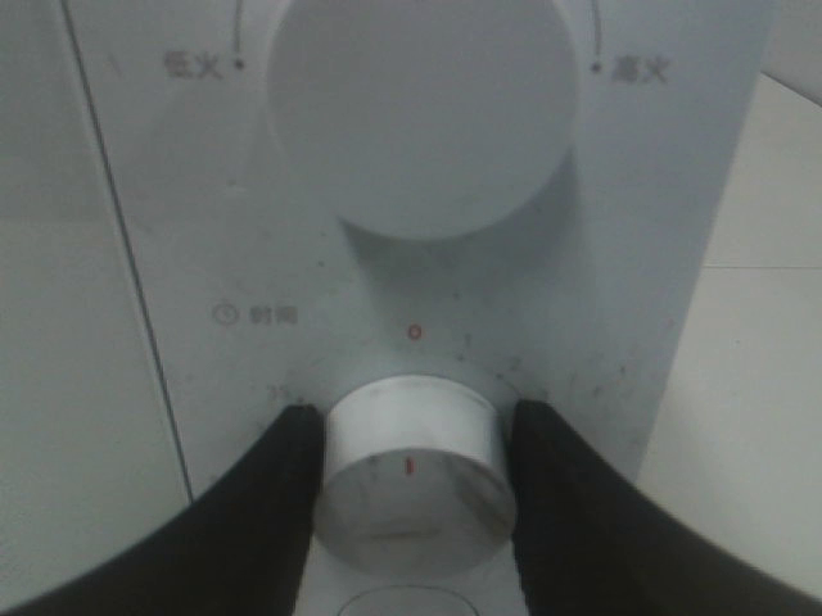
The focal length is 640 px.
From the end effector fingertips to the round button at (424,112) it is 3 inches.
